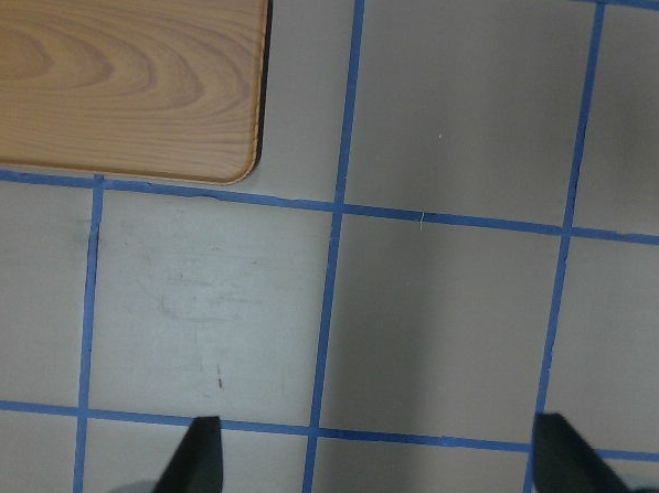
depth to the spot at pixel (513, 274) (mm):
535
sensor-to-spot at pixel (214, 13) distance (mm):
499
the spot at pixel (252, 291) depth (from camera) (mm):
529
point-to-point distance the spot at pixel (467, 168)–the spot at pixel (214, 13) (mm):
295
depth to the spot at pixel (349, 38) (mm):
507
